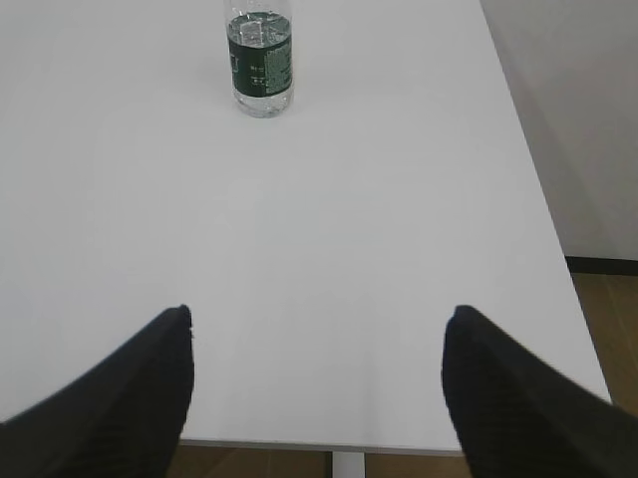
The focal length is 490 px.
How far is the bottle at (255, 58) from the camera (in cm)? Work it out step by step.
Real span ≈ 5.9 cm
Endpoints: (230, 59), (291, 57)
Span in pixels = √((291 - 230)² + (59 - 57)²) = 61 px
Depth = focal length × real span / span in pixels = 490 × 5.9 / 61 = 47.4 cm
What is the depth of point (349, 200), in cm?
44.9
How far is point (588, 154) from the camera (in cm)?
92.0
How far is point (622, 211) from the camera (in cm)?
104.5
